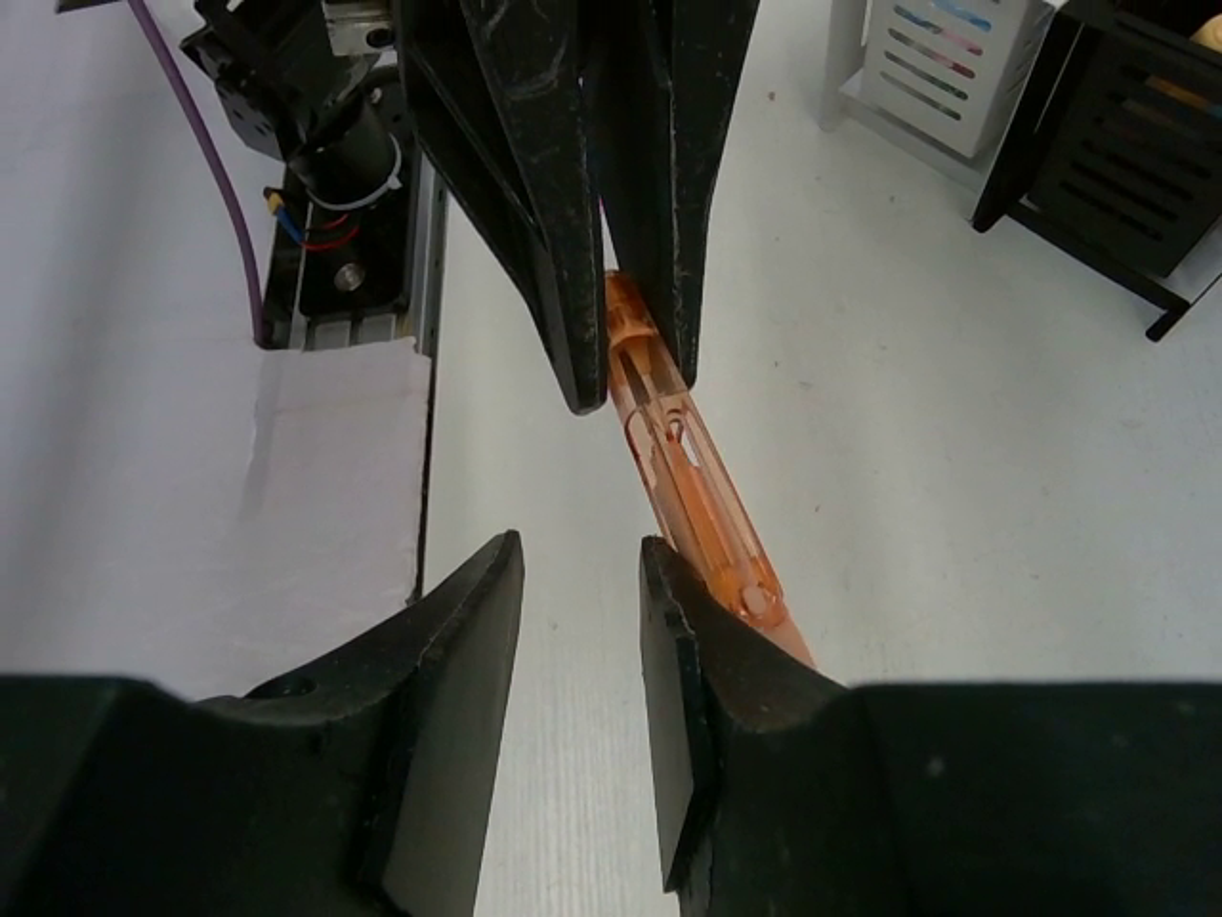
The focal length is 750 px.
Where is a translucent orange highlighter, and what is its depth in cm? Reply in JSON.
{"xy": [697, 507], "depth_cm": 12.7}
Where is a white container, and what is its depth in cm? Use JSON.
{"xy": [948, 62], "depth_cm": 35.5}
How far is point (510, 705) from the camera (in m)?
0.356
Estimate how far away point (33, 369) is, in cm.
49.8
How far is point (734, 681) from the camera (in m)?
0.079
